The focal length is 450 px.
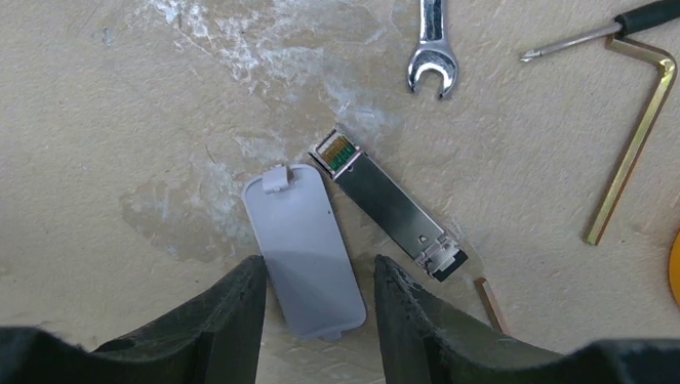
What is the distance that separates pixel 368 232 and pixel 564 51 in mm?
82

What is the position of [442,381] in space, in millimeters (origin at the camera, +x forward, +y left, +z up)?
(61, -14, -26)

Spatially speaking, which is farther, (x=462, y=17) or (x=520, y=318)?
(x=520, y=318)

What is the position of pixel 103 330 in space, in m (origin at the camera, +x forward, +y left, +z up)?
(0.166, 0.091, -0.053)

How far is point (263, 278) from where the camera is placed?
0.444 feet

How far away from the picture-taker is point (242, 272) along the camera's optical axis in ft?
0.394

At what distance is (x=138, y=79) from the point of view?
14.4 cm

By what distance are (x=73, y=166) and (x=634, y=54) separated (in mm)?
183

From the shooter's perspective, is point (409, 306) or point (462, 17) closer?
point (409, 306)

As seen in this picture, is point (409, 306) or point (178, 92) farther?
point (178, 92)

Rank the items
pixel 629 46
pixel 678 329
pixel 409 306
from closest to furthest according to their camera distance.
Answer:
1. pixel 409 306
2. pixel 629 46
3. pixel 678 329

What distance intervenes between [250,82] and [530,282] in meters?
0.114

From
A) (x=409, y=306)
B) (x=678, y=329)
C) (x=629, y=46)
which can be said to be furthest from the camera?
(x=678, y=329)

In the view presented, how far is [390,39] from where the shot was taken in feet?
0.448

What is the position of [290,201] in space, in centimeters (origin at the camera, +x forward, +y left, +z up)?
(14.7, 1.6, -0.3)

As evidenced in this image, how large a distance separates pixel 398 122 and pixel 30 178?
0.429ft

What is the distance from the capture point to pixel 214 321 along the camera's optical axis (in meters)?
0.086

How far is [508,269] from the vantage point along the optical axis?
15.1cm

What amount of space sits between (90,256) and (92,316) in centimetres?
2.5

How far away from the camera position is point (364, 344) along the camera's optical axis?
0.161 meters

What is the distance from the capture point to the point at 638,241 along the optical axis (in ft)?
0.479

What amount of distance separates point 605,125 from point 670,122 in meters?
0.019

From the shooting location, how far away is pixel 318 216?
14.7 centimetres
